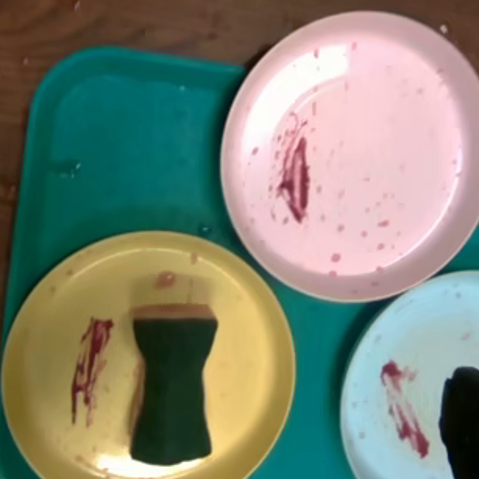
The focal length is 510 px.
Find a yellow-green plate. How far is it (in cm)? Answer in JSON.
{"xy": [113, 278], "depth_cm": 33.1}
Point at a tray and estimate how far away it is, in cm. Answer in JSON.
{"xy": [120, 169], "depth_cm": 33.1}
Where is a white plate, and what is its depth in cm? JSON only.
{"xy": [473, 319], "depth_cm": 36.9}
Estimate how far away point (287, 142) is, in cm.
33.4
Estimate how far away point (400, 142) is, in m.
0.343
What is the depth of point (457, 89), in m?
0.332
